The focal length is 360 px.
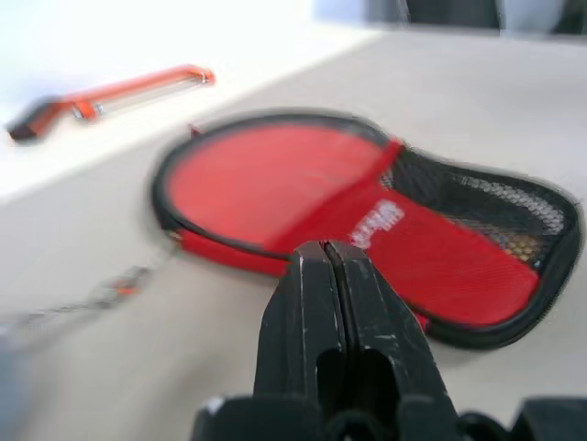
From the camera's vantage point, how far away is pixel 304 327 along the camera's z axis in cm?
6.2

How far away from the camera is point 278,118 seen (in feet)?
1.05

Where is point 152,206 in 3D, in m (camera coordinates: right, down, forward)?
(-0.094, -0.010, 0.235)

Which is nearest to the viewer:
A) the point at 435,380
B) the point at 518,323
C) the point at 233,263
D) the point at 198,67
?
the point at 435,380

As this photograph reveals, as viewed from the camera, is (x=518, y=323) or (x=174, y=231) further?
(x=174, y=231)

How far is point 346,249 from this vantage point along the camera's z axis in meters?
0.09

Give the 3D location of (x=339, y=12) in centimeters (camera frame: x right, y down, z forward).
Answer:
(9.9, -47.4, 80.3)

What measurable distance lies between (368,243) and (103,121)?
0.37 m

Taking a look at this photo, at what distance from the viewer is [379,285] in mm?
73

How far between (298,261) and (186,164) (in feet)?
0.69

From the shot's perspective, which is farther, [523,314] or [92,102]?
[92,102]

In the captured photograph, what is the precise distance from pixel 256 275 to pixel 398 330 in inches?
4.88

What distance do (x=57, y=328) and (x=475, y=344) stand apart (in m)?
0.18

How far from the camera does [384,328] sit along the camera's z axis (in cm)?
6.3

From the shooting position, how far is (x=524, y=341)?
0.14 meters

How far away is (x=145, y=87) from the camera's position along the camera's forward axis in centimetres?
46.8

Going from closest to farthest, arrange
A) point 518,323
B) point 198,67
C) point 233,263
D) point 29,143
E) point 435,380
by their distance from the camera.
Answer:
1. point 435,380
2. point 518,323
3. point 233,263
4. point 29,143
5. point 198,67

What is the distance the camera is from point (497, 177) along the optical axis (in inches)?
8.21

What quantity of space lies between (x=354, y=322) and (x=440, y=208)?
0.15 m

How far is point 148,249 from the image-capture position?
0.669ft

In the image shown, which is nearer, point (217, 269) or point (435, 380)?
point (435, 380)

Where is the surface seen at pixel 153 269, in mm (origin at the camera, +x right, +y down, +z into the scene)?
(-75, 25, 189)

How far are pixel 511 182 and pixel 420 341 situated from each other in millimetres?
178
